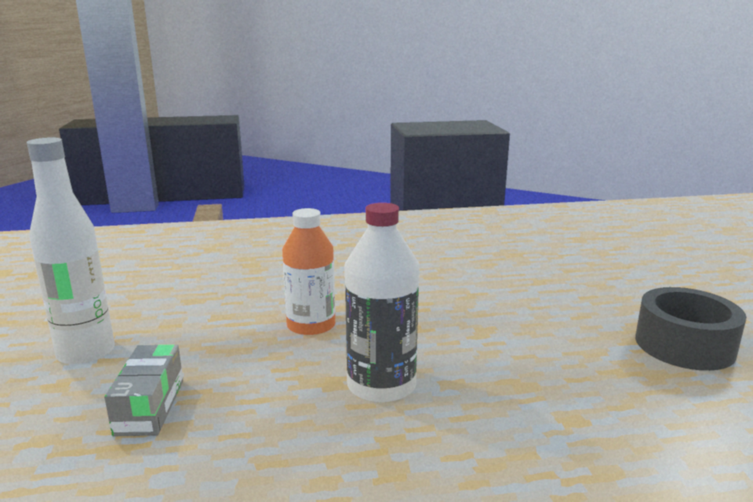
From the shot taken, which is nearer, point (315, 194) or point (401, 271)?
point (401, 271)

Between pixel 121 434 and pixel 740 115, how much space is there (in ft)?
10.718

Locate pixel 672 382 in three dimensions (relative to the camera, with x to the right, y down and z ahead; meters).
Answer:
(0.298, 0.132, 0.627)

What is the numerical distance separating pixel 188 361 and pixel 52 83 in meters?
3.842

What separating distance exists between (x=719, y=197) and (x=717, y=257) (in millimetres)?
353

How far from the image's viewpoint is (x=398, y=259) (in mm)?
555

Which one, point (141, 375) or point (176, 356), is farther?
point (176, 356)

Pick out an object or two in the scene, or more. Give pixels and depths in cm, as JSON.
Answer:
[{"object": "bottle", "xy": [381, 310], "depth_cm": 55.9}]

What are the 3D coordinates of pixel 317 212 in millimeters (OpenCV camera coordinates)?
(-66, -43, 694)

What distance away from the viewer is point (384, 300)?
556 millimetres

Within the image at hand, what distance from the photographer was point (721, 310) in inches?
27.05

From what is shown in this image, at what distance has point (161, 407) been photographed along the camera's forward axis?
0.557 metres

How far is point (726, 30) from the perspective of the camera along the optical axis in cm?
292.2

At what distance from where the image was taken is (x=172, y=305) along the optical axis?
78.6 cm

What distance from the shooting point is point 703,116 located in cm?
308.1

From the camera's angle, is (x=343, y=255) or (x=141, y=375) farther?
(x=343, y=255)

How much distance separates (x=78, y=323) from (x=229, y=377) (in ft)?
0.550

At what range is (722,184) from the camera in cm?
314.6
